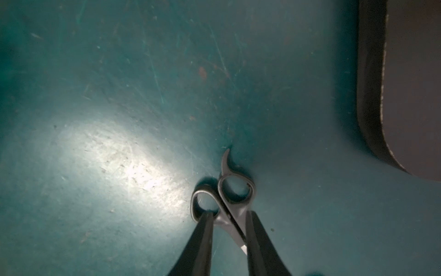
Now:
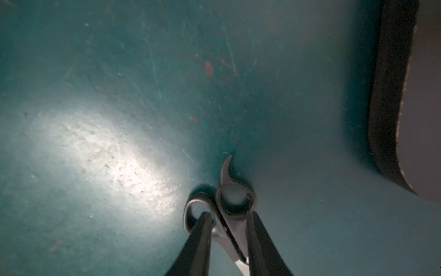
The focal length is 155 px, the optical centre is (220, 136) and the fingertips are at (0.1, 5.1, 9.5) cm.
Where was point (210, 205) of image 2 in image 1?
[213, 195]
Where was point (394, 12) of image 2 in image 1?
[368, 5]
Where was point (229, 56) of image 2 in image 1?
[220, 61]
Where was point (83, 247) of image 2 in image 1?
[107, 238]
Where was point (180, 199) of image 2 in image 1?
[187, 191]
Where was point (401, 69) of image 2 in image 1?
[379, 54]
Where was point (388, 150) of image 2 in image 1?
[376, 133]
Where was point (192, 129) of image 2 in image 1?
[192, 128]
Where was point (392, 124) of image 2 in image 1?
[376, 108]
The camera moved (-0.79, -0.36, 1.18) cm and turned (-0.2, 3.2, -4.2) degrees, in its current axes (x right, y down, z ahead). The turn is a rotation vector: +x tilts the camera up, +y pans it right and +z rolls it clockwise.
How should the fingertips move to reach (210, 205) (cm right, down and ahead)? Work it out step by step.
Same point in image 1: (213, 195)
Lens distortion: small
Without the rotation = (213, 195) rotated by (0.2, -3.2, 4.2) degrees = (200, 194)
Parallax in y = 194 − 205 = -11 px
Pixels from centre = 194 − 136 = 58 px
Depth = (focal length × move down − pixels from centre × move ahead) / parallax = (155 × (-0.36) − 58 × 1.18) / (-11) = (-55.8 − 68.44) / (-11) = -124.24 / (-11) = 11.3 cm
Right of the camera ≈ -0.8 cm
Down from the camera ≈ 4.6 cm
Offset = (right, down, depth) − fingertips = (-0.8, 4.6, 11.3) − (0.1, 5.1, 9.5) = (-0.9, -0.5, 1.8) cm
If I closed now, would that point be between the fingertips? no
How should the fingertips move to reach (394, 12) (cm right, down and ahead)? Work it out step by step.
Same point in image 1: (368, 5)
Lens distortion: small
Without the rotation = (368, 5) rotated by (0.2, -3.2, 4.2) degrees = (361, 21)
Parallax in x = 361 − 394 = -33 px
Pixels from centre = 361 − 220 = 141 px
Depth = (focal length × move right − pixels from centre × move ahead) / parallax = (155 × (-0.79) − 141 × 1.18) / (-33) = (-122.45 − 166.38) / (-33) = -288.83 / (-33) = 8.8 cm
Right of the camera ≈ 10.0 cm
Down from the camera ≈ -6.7 cm
Offset = (right, down, depth) − fingertips = (10.0, -6.7, 8.8) − (0.1, 5.1, 9.5) = (9.9, -11.8, -0.7) cm
If I closed now, would that point be between the fingertips? no
